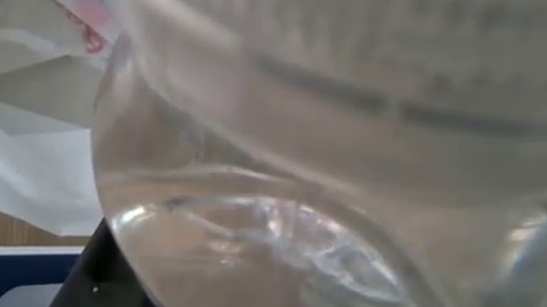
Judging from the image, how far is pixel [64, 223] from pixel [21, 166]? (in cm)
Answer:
Approximately 3.3 centimetres.
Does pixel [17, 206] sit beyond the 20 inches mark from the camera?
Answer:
No.
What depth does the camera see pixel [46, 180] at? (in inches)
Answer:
7.6 inches from the camera.
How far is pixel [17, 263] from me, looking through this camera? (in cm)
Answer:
About 17.0 centimetres from the camera.
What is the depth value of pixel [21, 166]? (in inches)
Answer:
Its depth is about 7.2 inches.
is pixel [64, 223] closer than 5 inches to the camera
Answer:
No.
